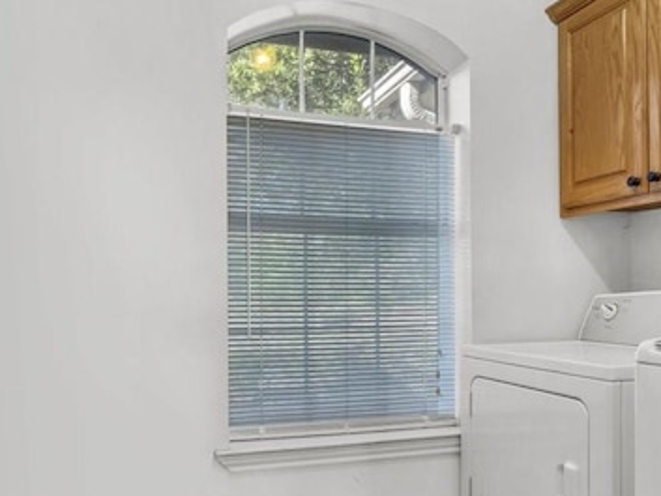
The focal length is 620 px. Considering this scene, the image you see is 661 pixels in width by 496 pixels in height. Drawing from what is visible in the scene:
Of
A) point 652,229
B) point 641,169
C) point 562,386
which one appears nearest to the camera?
point 562,386

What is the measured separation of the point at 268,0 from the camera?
2.16 metres

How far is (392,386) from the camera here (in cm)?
234

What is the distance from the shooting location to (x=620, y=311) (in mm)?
2282

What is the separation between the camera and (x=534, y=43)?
250 cm

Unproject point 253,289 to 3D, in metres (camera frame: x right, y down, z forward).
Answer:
(-0.27, 0.15, 2.19)

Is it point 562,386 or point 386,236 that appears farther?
point 386,236

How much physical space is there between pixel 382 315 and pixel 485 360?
16.7 inches

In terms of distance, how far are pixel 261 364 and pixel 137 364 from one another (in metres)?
0.44

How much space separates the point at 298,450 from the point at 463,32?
164 cm

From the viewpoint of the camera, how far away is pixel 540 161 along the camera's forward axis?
247 cm

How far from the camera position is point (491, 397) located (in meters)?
2.07

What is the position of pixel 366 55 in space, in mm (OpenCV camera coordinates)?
(136, -743, 2478)

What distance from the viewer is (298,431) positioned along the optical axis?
7.18 feet

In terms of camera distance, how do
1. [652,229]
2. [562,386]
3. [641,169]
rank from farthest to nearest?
[652,229]
[641,169]
[562,386]

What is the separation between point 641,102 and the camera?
6.85 feet

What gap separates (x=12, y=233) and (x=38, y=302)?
8.7 inches

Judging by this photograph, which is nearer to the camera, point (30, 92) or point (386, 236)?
point (30, 92)

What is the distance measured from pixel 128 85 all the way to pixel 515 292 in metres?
1.57

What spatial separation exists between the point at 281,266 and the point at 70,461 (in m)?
0.94

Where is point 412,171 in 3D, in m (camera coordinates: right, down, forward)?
(0.31, -0.29, 2.42)

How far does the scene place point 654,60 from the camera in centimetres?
205
